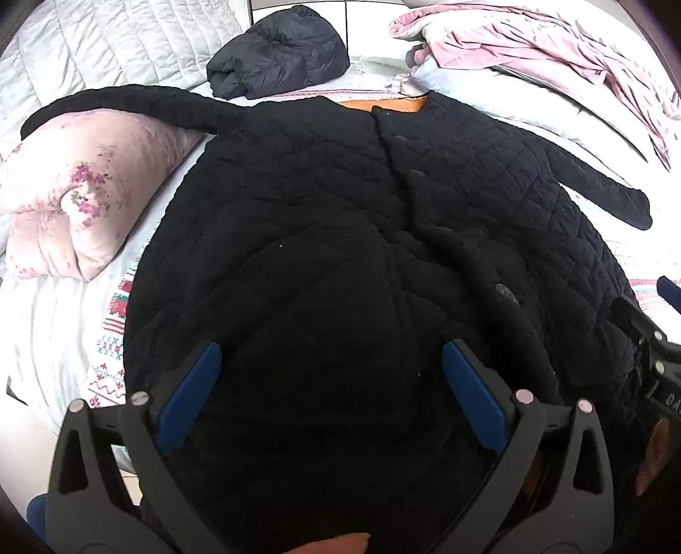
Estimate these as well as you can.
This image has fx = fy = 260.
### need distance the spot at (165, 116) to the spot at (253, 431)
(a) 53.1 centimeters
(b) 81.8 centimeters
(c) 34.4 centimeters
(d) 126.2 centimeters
c

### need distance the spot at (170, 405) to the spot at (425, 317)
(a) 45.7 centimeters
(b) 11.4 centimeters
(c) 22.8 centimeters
b

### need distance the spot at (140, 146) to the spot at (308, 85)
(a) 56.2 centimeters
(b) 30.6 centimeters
a

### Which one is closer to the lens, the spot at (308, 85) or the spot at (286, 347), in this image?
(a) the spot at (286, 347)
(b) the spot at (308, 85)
a

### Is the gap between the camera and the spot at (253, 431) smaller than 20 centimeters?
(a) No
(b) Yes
b

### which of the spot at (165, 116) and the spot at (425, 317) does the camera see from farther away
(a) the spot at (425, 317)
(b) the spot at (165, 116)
b

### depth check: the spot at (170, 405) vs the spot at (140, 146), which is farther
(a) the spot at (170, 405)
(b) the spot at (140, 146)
b

